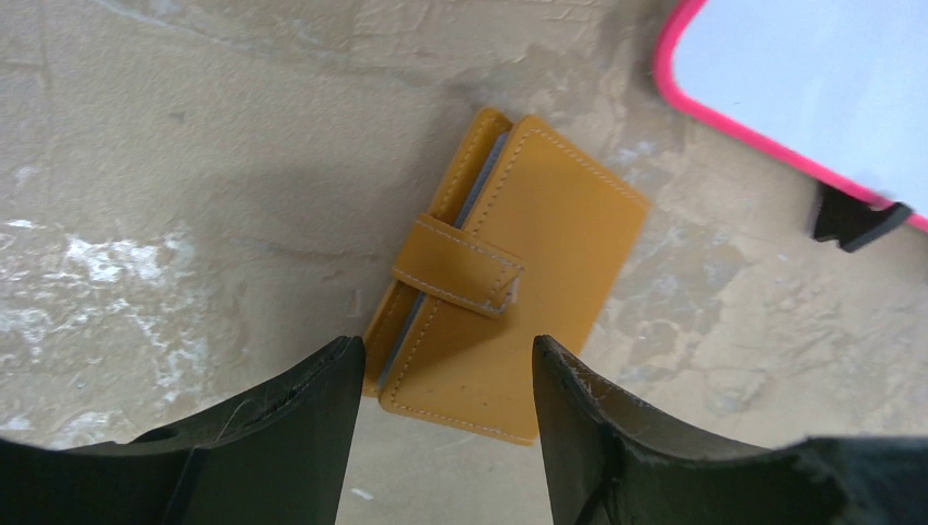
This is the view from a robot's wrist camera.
Question: How far off is the orange wallet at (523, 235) from the hand's fingertips in mm? A rough figure will do. Spell it out.
Answer: forty-three millimetres

